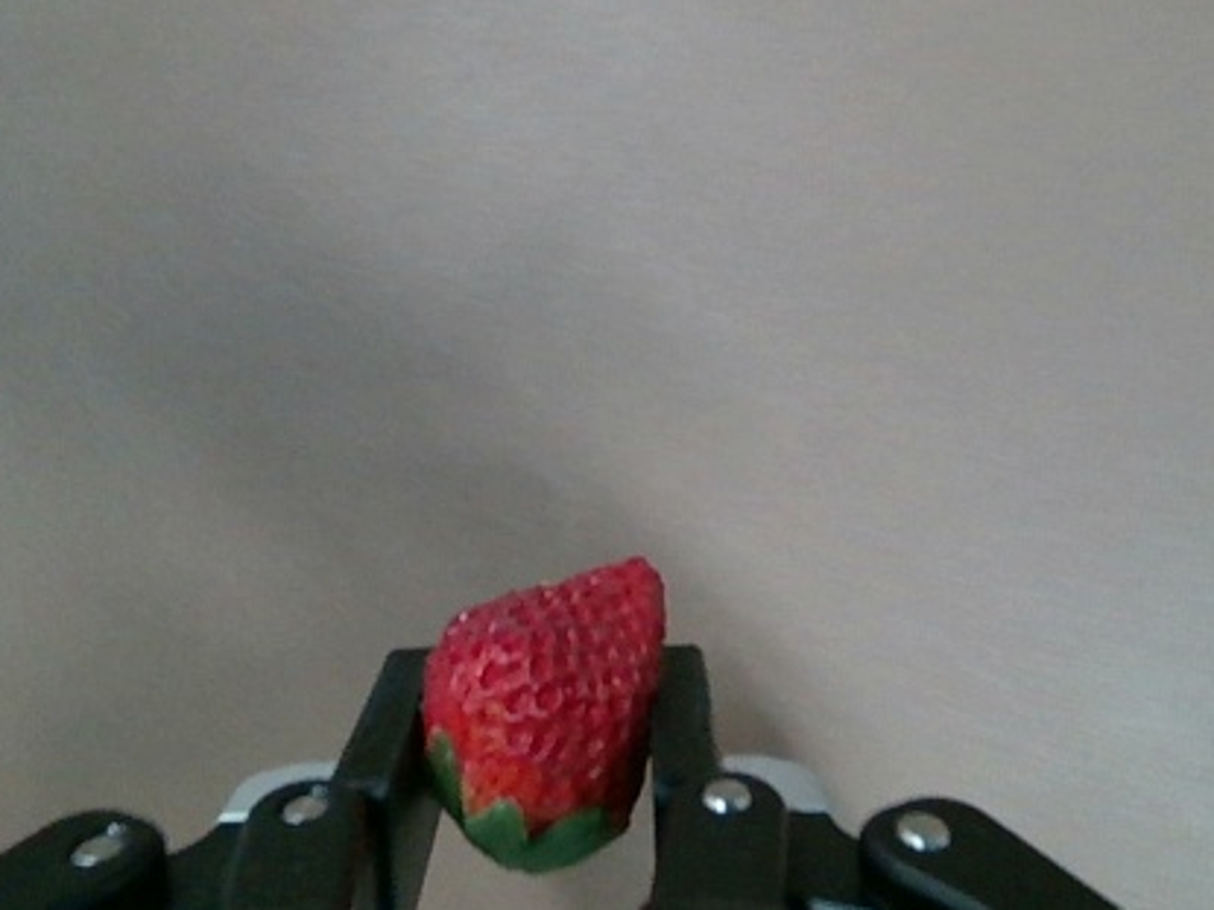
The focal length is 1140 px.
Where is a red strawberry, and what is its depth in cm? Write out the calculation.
Pixel: (542, 674)
Edges: (544, 586), (544, 870)
Size in pixels = 870 - 586 = 284 px
Real size: about 3.2 cm
Depth = focal length * real size / size in pixels = 1140 * 3.2 / 284 = 12.8 cm
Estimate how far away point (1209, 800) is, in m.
0.166
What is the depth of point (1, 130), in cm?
21.9
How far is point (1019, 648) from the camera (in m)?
0.174
